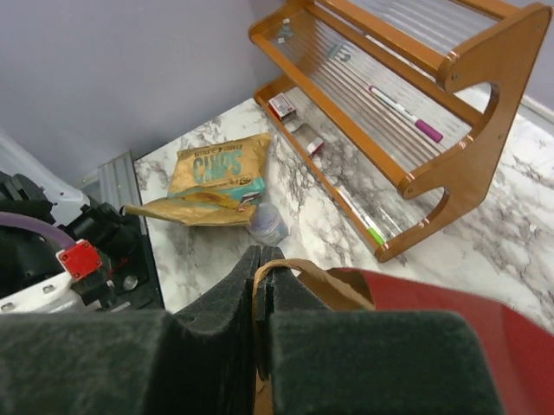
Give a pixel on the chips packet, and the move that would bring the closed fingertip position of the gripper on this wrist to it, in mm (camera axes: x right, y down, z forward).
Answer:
(217, 169), offset (-113, -97, 524)

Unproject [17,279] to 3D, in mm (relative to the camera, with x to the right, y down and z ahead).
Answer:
(-171, 46, 220)

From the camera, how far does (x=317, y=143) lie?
65.6 cm

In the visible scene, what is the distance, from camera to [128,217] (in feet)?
2.302

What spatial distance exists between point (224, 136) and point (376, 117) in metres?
0.409

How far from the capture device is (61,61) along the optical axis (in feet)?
2.148

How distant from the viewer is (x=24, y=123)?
71.3 centimetres

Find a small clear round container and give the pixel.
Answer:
[267, 223]

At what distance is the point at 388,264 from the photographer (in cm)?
51.0

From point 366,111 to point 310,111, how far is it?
0.918 ft

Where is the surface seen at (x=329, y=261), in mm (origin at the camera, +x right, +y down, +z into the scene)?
(80, 83, 541)

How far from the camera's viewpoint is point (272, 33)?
0.662 m

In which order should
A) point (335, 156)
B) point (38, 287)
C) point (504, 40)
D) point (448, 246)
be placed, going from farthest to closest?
point (335, 156), point (448, 246), point (504, 40), point (38, 287)

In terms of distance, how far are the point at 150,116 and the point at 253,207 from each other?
1.387 feet

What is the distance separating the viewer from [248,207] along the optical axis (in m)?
0.571

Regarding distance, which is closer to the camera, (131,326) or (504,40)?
(131,326)

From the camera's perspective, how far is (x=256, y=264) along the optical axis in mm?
117

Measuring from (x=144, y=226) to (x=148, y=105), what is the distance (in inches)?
11.42

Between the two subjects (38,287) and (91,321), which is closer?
(91,321)
